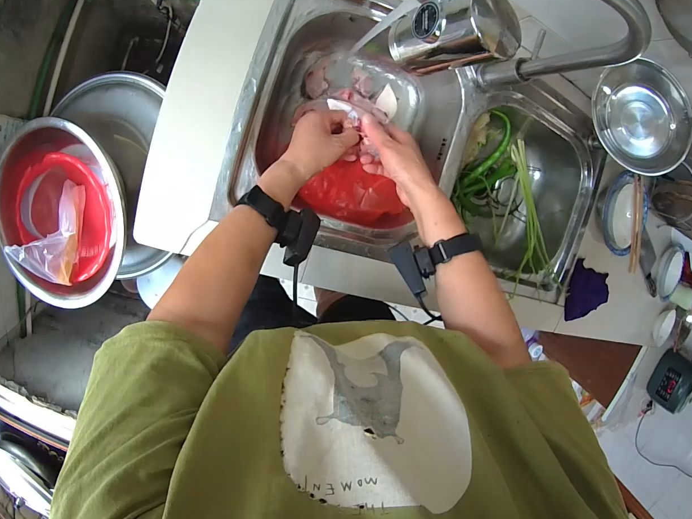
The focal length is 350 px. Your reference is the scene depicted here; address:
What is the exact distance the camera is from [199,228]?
0.466 meters

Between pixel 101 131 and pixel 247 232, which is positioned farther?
pixel 101 131

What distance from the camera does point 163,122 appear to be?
40.8 centimetres

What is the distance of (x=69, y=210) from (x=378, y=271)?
2.052 feet

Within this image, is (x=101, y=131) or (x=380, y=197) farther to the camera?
(x=101, y=131)

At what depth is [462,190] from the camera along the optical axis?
671mm

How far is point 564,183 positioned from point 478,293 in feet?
1.815

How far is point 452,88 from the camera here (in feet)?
1.746

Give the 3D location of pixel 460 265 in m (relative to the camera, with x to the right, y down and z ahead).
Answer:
(0.134, 0.008, 0.392)

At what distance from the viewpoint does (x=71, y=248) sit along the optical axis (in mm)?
612

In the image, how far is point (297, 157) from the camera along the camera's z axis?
1.359 feet

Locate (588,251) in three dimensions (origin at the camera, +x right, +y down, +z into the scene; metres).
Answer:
(0.557, -0.013, 0.651)

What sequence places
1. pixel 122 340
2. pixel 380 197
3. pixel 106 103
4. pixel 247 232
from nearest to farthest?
pixel 122 340
pixel 247 232
pixel 380 197
pixel 106 103

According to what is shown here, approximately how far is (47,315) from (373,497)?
1.192 metres

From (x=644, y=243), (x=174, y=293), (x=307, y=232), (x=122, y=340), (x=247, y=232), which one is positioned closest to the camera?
(x=122, y=340)

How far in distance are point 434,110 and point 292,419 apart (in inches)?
22.85

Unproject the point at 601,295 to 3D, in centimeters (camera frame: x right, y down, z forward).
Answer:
(64.4, 9.8, 69.2)

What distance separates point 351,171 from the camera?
0.560 m

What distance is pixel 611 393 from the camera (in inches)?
42.51

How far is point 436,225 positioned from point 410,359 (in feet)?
0.592

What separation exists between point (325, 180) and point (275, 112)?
0.547 ft

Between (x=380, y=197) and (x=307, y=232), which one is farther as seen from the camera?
(x=380, y=197)

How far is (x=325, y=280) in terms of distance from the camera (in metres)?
0.540
